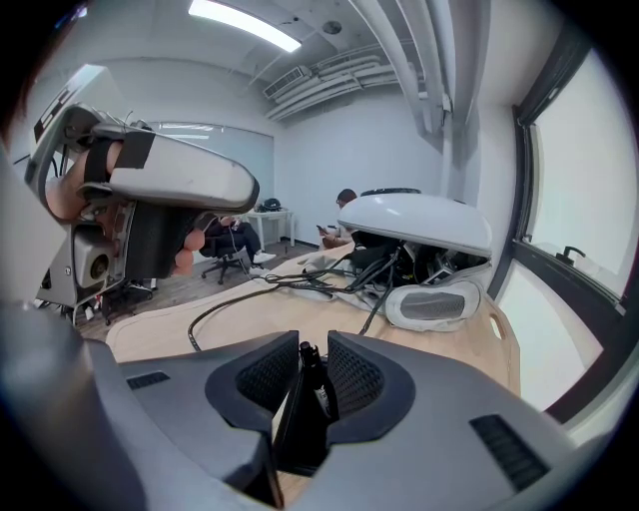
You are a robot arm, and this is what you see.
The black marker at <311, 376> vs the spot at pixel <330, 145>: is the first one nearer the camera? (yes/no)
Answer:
yes
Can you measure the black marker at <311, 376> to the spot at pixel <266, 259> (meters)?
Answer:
1.800 m
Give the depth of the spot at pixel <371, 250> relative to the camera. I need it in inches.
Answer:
13.4 in
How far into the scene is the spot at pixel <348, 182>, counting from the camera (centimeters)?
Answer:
218.2 cm
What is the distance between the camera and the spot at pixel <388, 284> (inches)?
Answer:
12.3 in
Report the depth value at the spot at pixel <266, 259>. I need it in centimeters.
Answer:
178.2 cm
